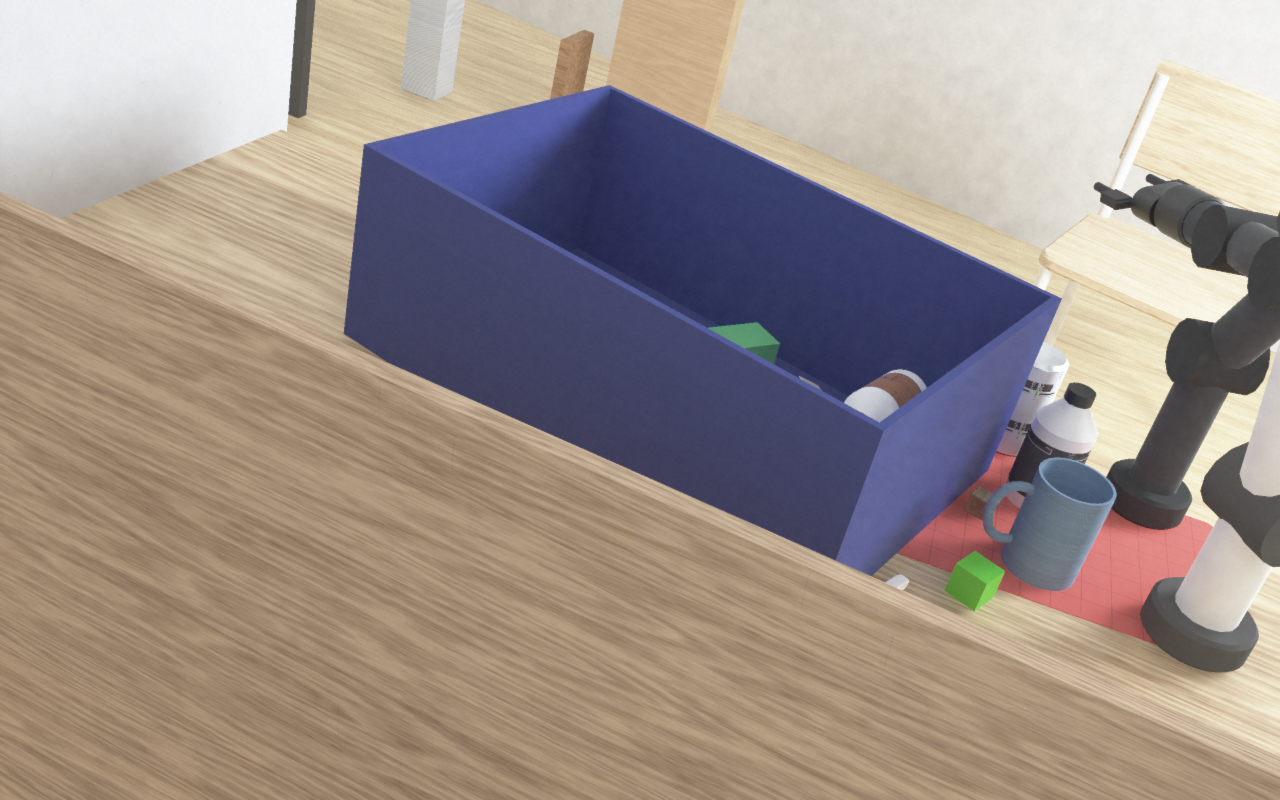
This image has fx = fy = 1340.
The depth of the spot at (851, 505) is 1.11 m.
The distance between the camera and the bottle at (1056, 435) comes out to 1.37 m.
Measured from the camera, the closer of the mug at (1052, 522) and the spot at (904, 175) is the mug at (1052, 522).
